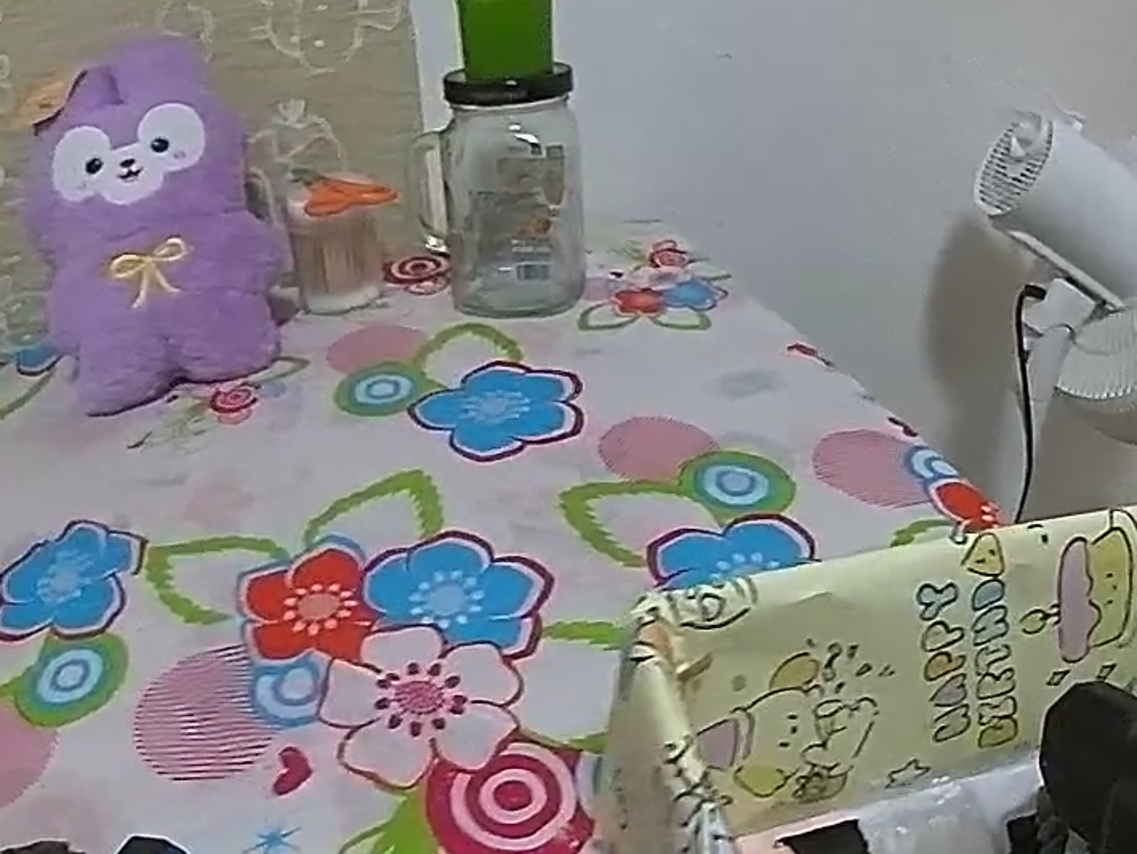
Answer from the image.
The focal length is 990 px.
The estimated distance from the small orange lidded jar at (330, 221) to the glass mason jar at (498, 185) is 10.8 cm.
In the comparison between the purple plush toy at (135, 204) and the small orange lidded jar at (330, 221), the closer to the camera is the purple plush toy.
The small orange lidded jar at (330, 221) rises 8.1 cm from the table.
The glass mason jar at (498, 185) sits 51.0 cm from the camera.
